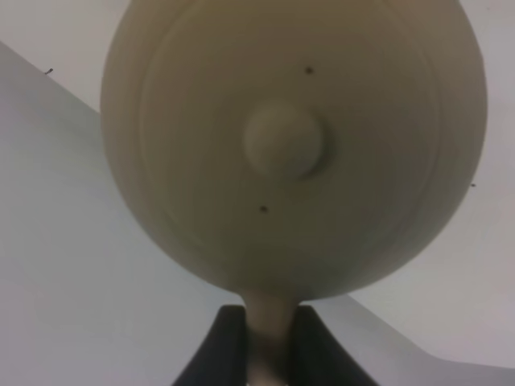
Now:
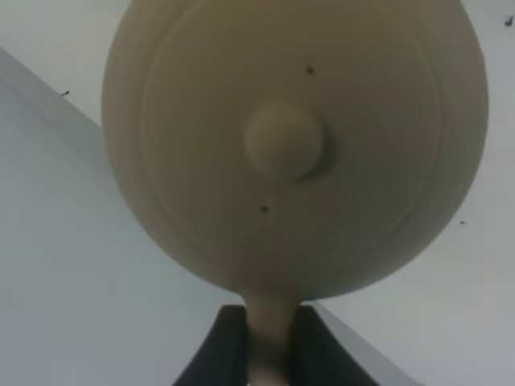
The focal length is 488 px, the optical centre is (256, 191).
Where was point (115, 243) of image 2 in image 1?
[111, 228]
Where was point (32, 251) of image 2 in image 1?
[25, 239]
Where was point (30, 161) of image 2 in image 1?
[17, 145]
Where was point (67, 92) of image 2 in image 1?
[51, 69]
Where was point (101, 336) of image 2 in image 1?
[102, 324]
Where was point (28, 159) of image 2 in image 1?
[14, 144]
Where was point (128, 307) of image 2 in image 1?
[128, 293]
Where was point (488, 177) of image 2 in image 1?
[500, 134]
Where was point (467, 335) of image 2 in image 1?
[480, 306]
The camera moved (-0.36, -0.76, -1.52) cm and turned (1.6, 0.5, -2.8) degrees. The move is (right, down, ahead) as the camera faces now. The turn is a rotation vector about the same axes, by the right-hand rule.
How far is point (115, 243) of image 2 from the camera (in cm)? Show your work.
In image 1: (111, 228)
Lens distortion: small
With the camera's turn undone = (111, 228) rotated by (-1.6, -0.5, 2.8) degrees = (104, 235)
Parallax in x = 104 - 115 = -11 px
Pixels from centre = 104 - 256 = -152 px
Depth = (focal length * move right - pixels from centre * move ahead) / parallax = (488 * (-0.36) - (-152) * (-1.52)) / (-11) = (-175.68 - 231.04) / (-11) = -406.72 / (-11) = 37.0 cm
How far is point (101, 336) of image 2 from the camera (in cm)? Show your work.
In image 1: (102, 324)
Lens distortion: small
With the camera's turn undone = (102, 324) rotated by (-1.6, -0.5, 2.8) degrees = (89, 331)
Parallax in x = 89 - 101 = -12 px
Pixels from centre = 89 - 256 = -167 px
Depth = (focal length * move right - pixels from centre * move ahead) / parallax = (488 * (-0.36) - (-167) * (-1.52)) / (-12) = (-175.68 - 253.84) / (-12) = -429.52 / (-12) = 35.8 cm
